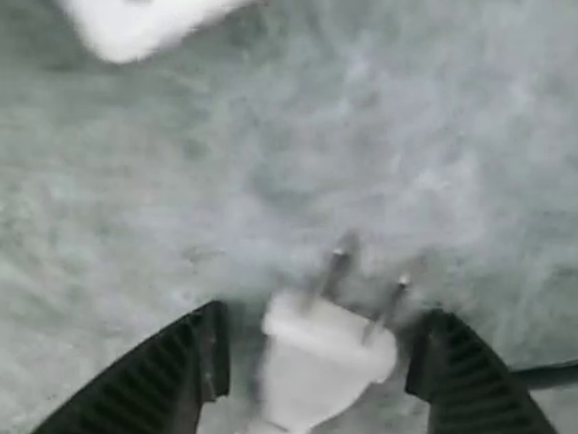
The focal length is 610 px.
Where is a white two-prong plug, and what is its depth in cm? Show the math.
Position in the image: (327, 351)
Edge pixels: (267, 311), (351, 404)
Span in pixels = sqrt((351 - 267)**2 + (404 - 311)**2) = 125 px
Actual span ~ 2.4 cm
Depth = focal length * actual span / span in pixels = 610 * 2.4 / 125 = 11.7 cm
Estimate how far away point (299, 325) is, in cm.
11.3
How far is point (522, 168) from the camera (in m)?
0.110
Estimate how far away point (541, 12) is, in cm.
9.9
